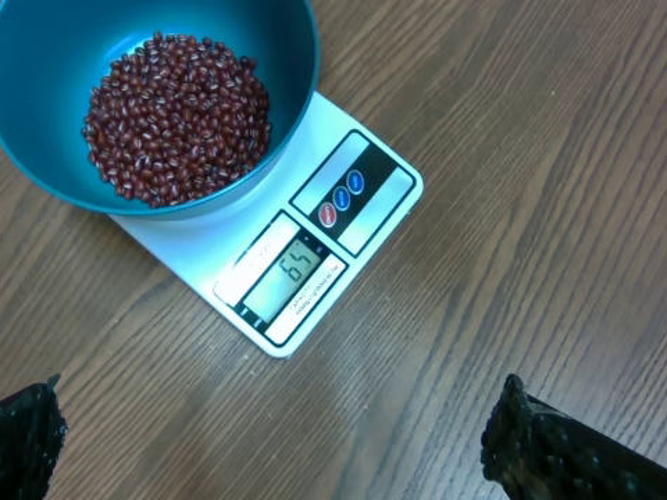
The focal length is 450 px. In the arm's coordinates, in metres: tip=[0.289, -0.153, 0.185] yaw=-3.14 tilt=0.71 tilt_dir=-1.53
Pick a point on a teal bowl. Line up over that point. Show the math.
Teal bowl: pixel (56, 40)
Spot straight below the gripper: (289, 381)
Offset right in the image: about -0.136 m
Offset up in the image: about 0.190 m
Image right, in the arm's axes = (cos(yaw), sin(yaw)) = (cos(-3.14), sin(-3.14)) = (-1.000, -0.002)
Image up, in the arm's axes = (-sin(yaw), cos(yaw)) = (0.002, -1.000)
Move = offset right * image right + offset up * image up = -0.136 * (-1.000, -0.002) + 0.190 * (0.002, -1.000) = (0.136, -0.190) m
Target = tip + move = (0.289, -0.153) + (0.136, -0.190) = (0.425, -0.343) m
Length of the move = sqrt(0.136^2 + (-0.190)^2) = 0.234 m
Already lined up (within 0.02 m)? 0.234 >= 0.02, so no
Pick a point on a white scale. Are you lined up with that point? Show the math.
White scale: pixel (270, 256)
Spot straight below the gripper: (289, 381)
Offset right in the image: about -0.013 m
Offset up in the image: about 0.075 m
Image right, in the arm's axes = (cos(yaw), sin(yaw)) = (cos(-3.14), sin(-3.14)) = (-1.000, -0.002)
Image up, in the arm's axes = (-sin(yaw), cos(yaw)) = (0.002, -1.000)
Move = offset right * image right + offset up * image up = -0.013 * (-1.000, -0.002) + 0.075 * (0.002, -1.000) = (0.013, -0.075) m
Target = tip + move = (0.289, -0.153) + (0.013, -0.075) = (0.302, -0.228) m
Length of the move = sqrt(0.013^2 + (-0.075)^2) = 0.076 m
Lined up (within 0.02 m)? 0.076 >= 0.02, so no
